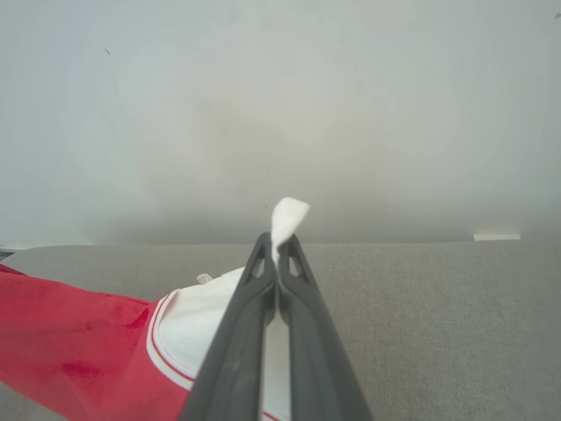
How far back from the lens is point (47, 19)?
Answer:
around 39.0 cm
Please verify whether the lens is less than 20 cm from point (360, 129). Return a boolean.
Answer:
false
Tell me the distance from the viewpoint to point (422, 166).
Answer:
around 46.3 cm
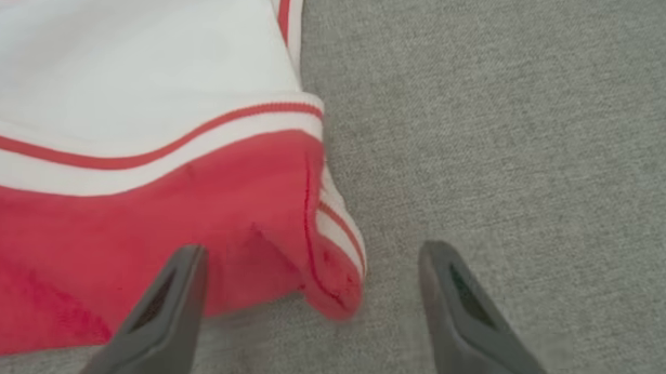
How far back from the lens is point (36, 81)?
Answer:
around 16.5 cm
Please verify whether the lens is less than 9 cm from point (59, 120). Return a boolean.
Answer:
false
Tell me the distance from the viewpoint to point (311, 49).
Answer:
around 17.2 cm
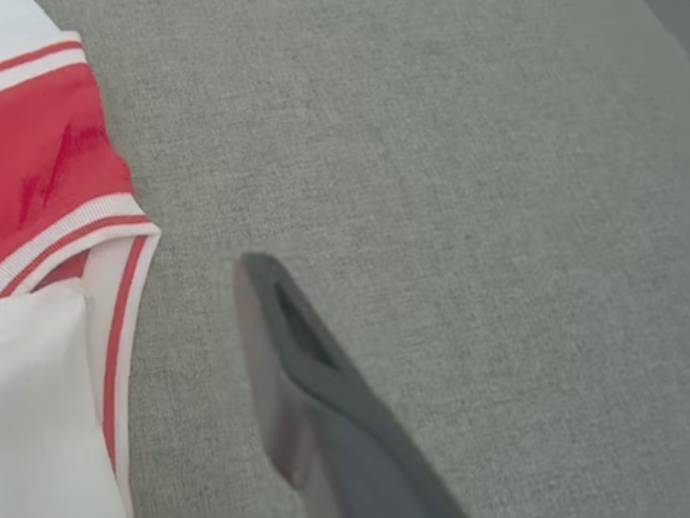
How far back from the lens is point (450, 339)?
Answer:
around 25.2 cm
Please verify whether the lens is less than 20 cm from point (514, 217). Return a boolean.
Answer:
false
Tell me the distance from the viewpoint to point (215, 91).
Answer:
around 26.7 cm
